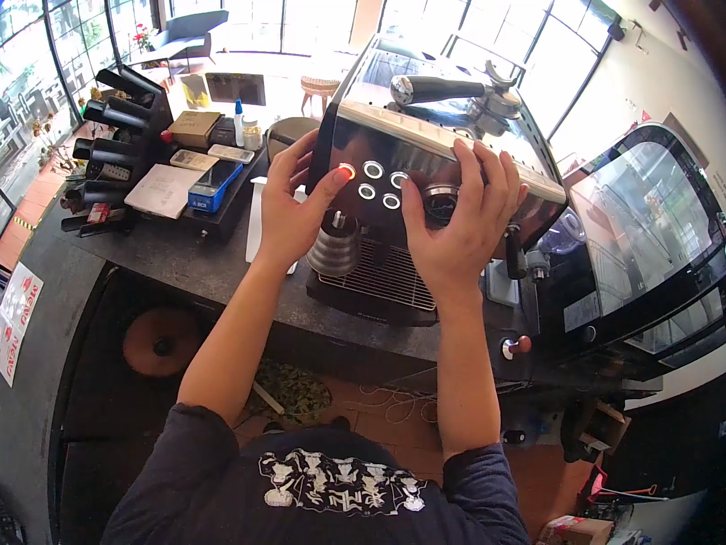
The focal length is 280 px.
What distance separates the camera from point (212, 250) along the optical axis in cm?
63.6

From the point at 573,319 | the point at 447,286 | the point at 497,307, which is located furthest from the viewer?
the point at 497,307

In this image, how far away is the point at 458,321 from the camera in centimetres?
27.7

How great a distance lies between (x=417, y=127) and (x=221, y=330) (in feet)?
0.983

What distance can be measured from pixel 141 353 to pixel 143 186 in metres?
0.505

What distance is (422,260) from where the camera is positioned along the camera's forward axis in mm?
267

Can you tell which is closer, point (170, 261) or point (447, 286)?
point (447, 286)

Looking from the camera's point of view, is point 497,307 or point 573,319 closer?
point 573,319

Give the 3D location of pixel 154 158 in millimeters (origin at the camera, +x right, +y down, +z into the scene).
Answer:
(-595, -340, 593)

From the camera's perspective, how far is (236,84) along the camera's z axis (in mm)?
627

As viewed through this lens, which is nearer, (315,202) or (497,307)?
(315,202)

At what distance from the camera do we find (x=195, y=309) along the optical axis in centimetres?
69.2

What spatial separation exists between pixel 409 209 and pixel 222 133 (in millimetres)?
691

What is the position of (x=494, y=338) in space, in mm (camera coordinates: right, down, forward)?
(376, 183, 715)

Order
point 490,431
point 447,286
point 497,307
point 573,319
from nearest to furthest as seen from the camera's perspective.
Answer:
point 447,286 < point 490,431 < point 573,319 < point 497,307

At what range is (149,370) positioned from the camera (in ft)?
2.098

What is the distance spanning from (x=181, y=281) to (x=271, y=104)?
60.5 cm

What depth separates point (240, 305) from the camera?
11.27 inches

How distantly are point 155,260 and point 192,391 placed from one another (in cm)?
51.0

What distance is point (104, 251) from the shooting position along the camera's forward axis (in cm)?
55.2

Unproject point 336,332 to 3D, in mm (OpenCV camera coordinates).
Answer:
(-61, 138, 635)

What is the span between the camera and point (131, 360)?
1.989 ft

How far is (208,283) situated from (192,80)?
25.40 inches
